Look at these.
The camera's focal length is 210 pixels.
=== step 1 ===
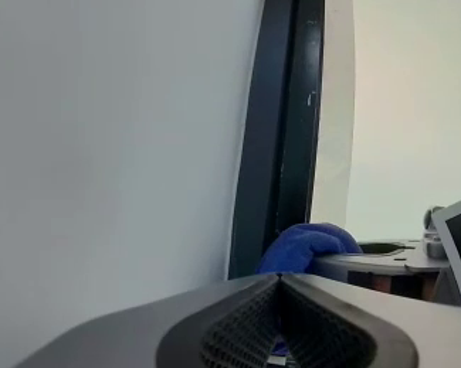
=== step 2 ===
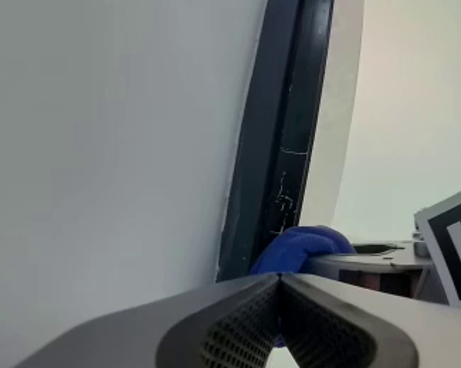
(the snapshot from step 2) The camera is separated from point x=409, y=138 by 256 millimetres.
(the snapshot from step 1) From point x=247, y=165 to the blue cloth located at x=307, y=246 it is 99 millimetres.
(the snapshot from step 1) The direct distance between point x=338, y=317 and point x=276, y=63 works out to 235 millimetres.
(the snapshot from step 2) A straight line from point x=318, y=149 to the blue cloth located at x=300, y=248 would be 184 millimetres long.
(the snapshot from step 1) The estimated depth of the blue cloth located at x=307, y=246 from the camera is 159 millimetres.
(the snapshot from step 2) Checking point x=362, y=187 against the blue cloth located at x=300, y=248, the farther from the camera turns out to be point x=362, y=187.
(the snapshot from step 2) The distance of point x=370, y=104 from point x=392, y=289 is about 275 millimetres.
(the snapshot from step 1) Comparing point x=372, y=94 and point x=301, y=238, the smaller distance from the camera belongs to point x=301, y=238.
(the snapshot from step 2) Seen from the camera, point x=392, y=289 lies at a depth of 115 millimetres.
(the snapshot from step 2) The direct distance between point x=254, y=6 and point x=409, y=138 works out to 293 millimetres.
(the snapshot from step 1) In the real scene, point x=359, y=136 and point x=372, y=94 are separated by 79 millimetres, point to point.
